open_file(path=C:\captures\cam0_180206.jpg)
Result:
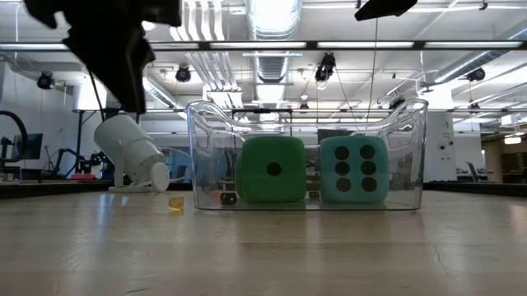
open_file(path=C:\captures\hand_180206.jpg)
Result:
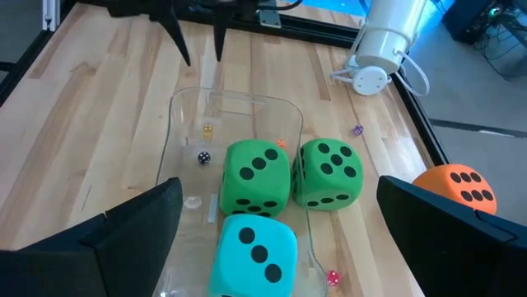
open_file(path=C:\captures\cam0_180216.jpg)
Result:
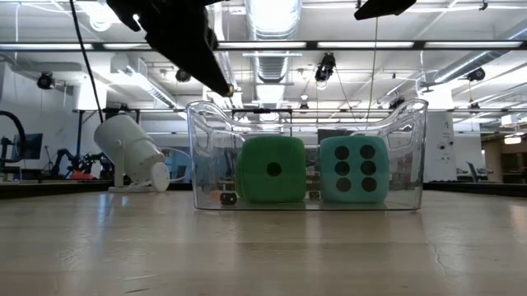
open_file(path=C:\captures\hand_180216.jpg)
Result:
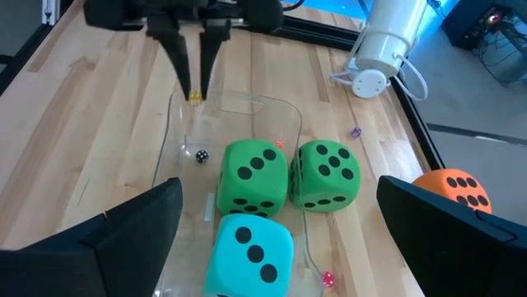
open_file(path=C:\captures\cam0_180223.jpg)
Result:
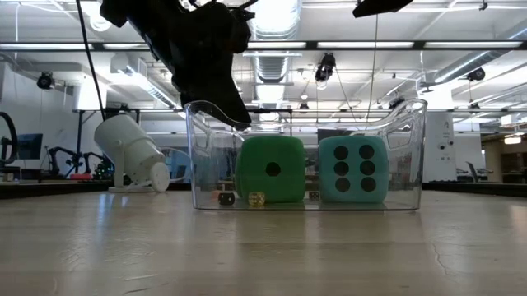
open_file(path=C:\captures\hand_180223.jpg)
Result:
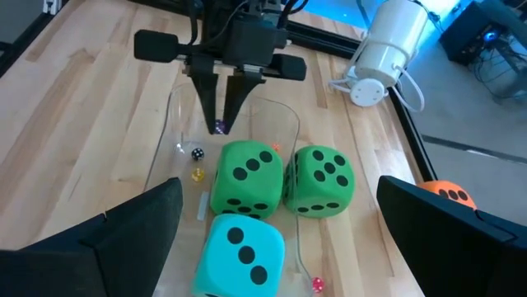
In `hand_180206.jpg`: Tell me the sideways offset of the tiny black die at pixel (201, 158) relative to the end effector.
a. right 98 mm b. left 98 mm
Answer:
b.
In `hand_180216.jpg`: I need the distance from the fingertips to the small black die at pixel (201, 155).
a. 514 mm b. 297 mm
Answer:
b.
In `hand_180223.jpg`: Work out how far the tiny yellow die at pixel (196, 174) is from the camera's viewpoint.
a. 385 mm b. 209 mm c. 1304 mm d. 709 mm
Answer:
a.
